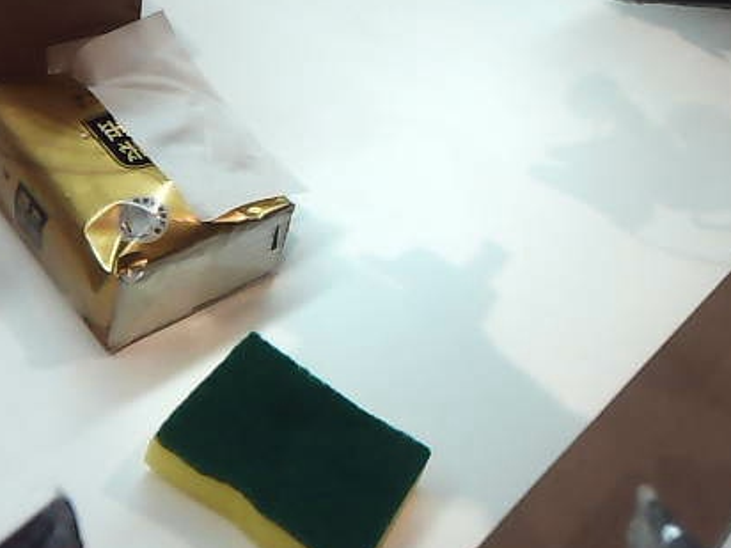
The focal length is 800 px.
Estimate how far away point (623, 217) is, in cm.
58.6
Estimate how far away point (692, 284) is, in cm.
55.8
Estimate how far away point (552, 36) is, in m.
0.748
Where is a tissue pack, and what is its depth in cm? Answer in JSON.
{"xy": [110, 229], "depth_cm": 36.0}
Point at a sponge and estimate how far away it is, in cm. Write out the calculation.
Pixel: (265, 444)
Edge pixels: (189, 397), (387, 529)
Span in pixels = sqrt((387 - 189)^2 + (529 - 397)^2) = 238 px
Real span ≈ 10.0 cm
Distance from the camera = focal length * real span / span in pixels = 800 * 10.0 / 238 = 33.6 cm
